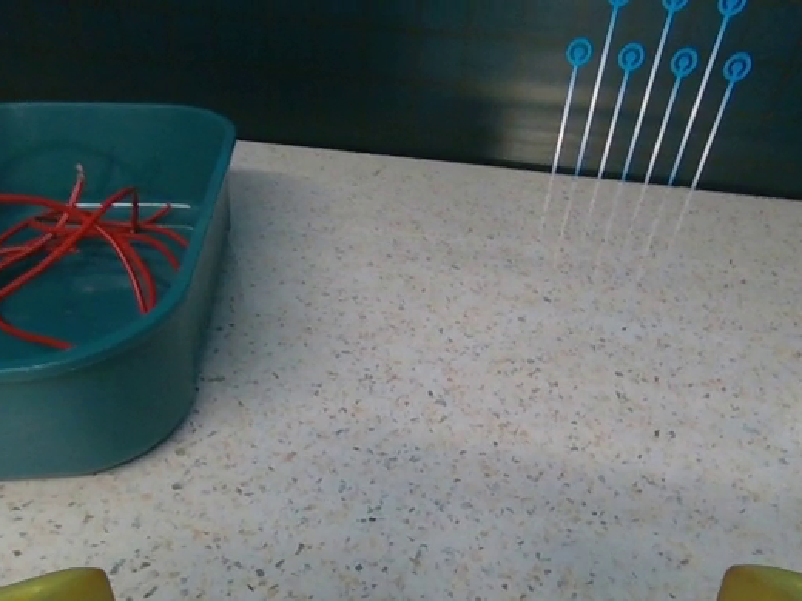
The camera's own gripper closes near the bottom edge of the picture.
With the gripper as reference, the teal bin at (26, 409) sits to the left.
Along where the gripper points, the separation between its tips and the teal bin at (26, 409) is 9.5 centimetres.
